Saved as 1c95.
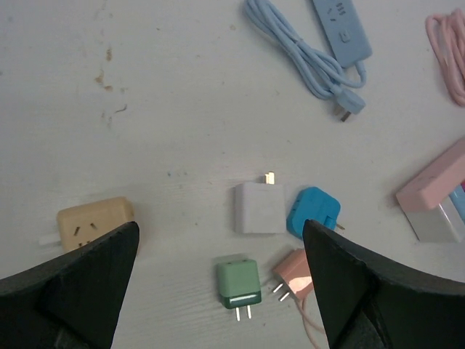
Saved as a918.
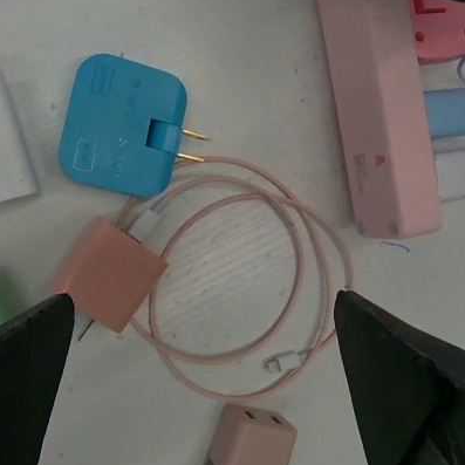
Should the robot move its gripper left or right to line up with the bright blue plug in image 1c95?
Right.
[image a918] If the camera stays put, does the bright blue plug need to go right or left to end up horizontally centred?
Right.
